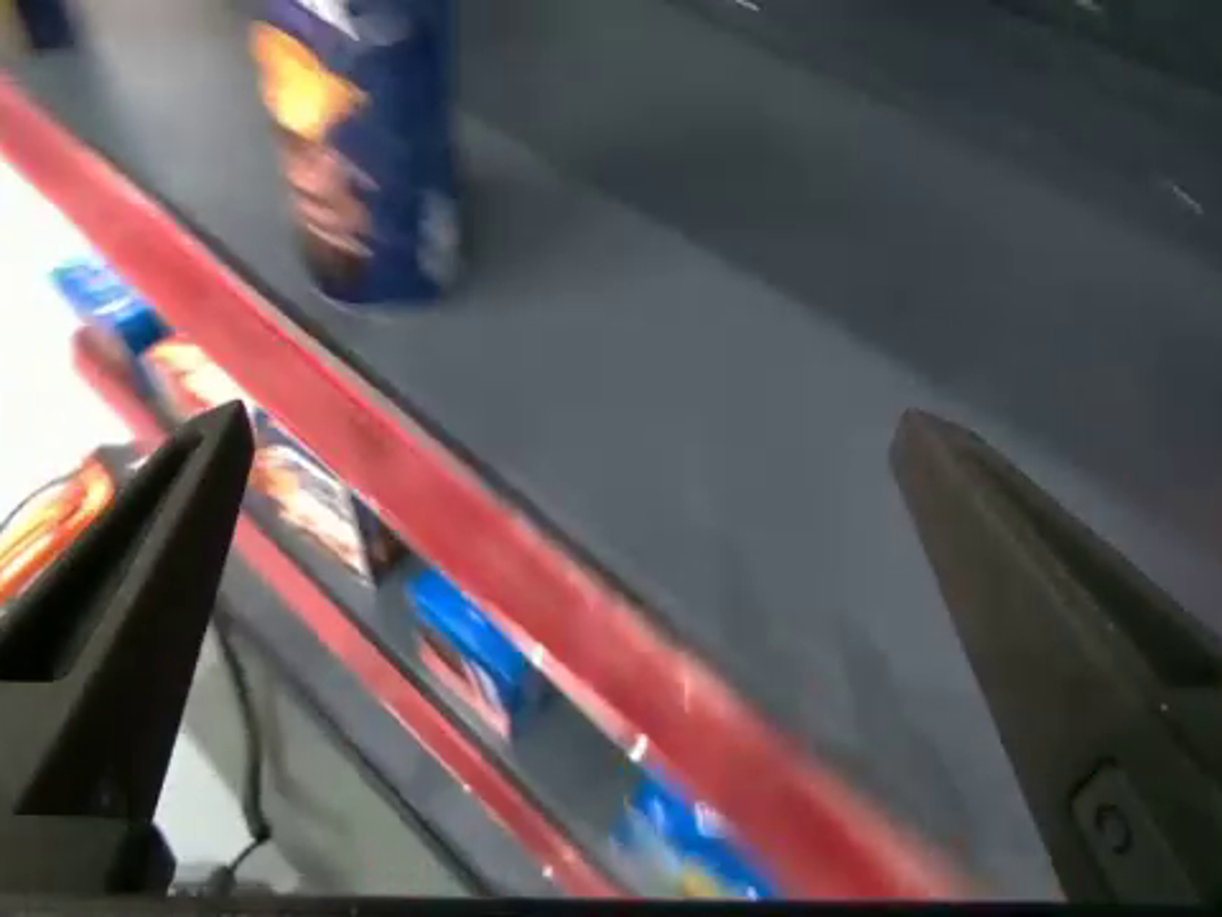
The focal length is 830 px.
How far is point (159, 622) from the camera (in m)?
0.091
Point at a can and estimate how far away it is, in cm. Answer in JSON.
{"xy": [355, 59], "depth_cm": 25.1}
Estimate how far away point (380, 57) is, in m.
0.250
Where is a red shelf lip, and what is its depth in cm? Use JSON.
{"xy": [813, 829], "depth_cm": 23.9}
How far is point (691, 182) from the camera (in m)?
0.379
